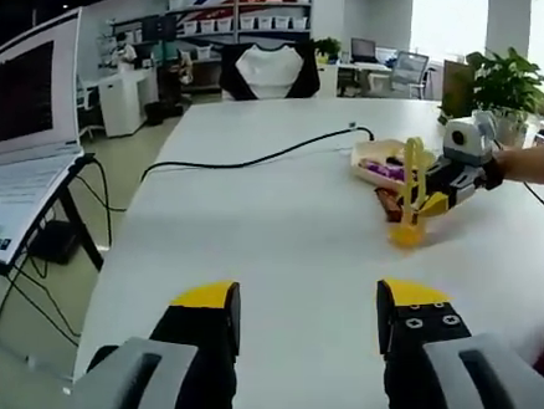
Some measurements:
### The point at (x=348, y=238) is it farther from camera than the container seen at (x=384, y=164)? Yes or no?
no

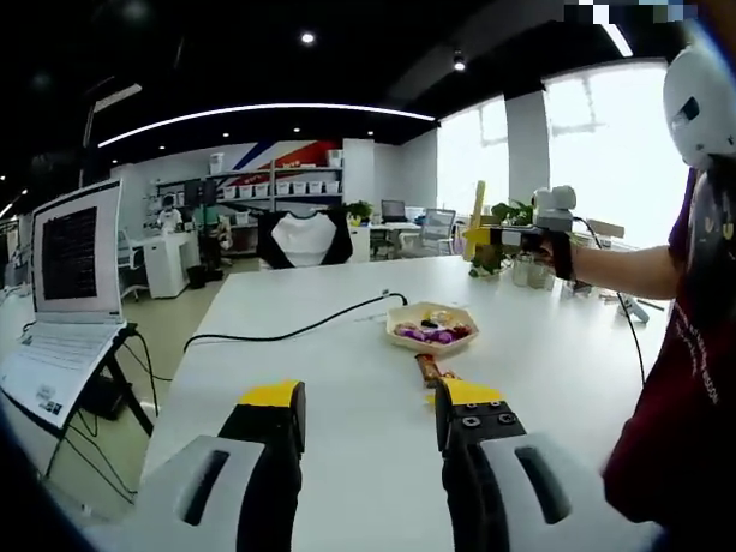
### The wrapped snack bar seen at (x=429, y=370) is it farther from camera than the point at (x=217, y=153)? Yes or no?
no

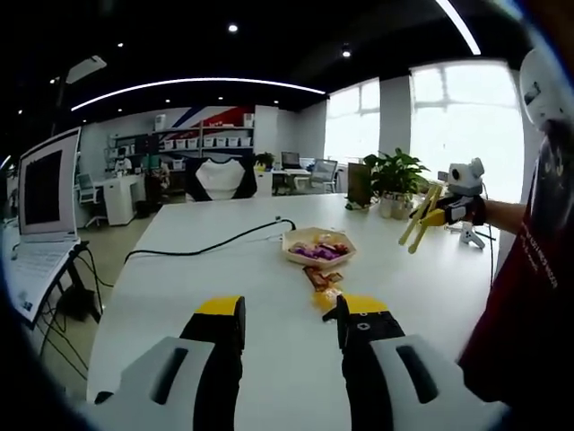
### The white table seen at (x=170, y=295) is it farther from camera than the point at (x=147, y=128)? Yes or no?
no

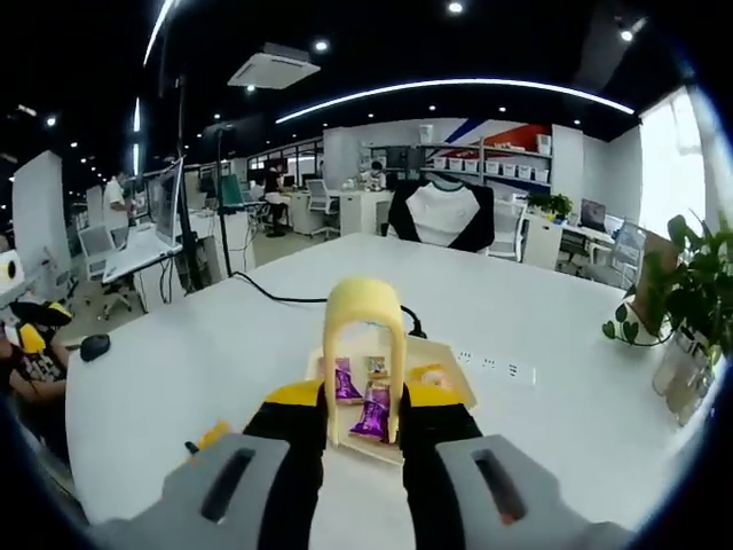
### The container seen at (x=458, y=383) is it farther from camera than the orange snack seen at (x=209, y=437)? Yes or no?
yes

